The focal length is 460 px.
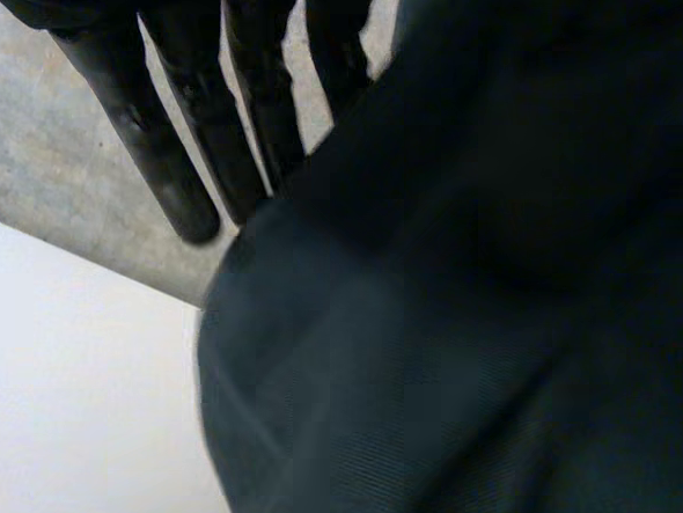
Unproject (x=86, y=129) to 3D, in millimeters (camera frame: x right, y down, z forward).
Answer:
(-257, -128, 449)

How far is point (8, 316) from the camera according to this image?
415 millimetres

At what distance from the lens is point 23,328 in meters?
0.423

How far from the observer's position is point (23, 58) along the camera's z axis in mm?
427

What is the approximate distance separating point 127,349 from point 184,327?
59 mm

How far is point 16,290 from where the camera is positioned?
0.425m

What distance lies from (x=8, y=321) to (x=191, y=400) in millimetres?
186

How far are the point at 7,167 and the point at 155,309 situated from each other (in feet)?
0.680

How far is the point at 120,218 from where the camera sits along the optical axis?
0.474 meters

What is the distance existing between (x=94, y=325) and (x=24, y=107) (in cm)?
22.7

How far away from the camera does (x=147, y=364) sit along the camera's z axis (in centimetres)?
45.7

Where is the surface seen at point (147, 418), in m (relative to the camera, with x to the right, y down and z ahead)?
(-0.197, 0.165, 0.453)

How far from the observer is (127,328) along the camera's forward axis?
1.501ft

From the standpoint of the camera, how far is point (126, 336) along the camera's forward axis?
17.96 inches

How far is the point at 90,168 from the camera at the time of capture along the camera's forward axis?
459 mm

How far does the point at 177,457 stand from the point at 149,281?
0.188 m

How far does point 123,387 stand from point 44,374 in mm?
72

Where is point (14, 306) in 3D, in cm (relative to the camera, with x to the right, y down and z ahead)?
(-31.0, 4.7, 41.9)
